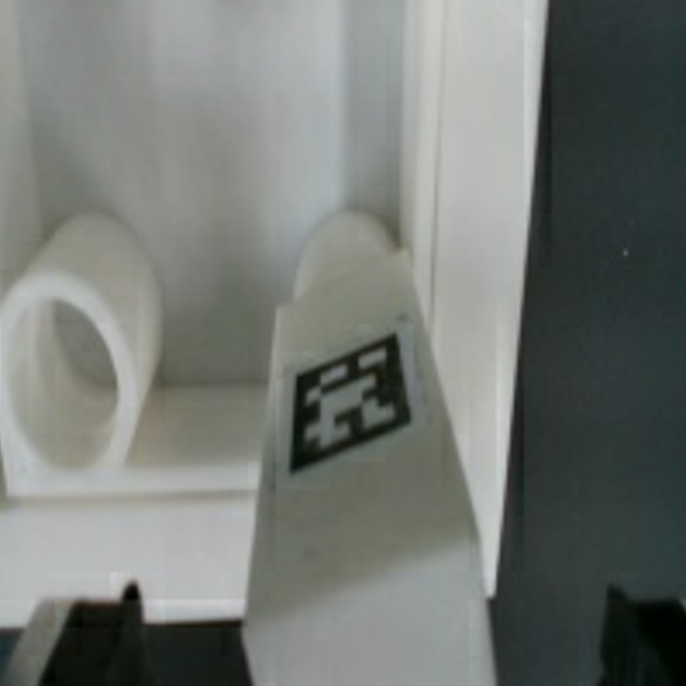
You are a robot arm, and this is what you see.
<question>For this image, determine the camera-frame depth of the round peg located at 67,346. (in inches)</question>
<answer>That's 5.7 inches.</answer>
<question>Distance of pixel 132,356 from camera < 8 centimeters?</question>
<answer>no</answer>
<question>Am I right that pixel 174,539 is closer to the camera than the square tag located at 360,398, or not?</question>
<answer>no</answer>
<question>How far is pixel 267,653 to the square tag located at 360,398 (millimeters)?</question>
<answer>Around 32 millimeters, point to point.</answer>
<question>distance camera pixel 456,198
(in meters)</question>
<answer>It's 0.119 meters away.</answer>
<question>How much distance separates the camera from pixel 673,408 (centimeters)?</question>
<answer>It's 16.8 centimeters away.</answer>
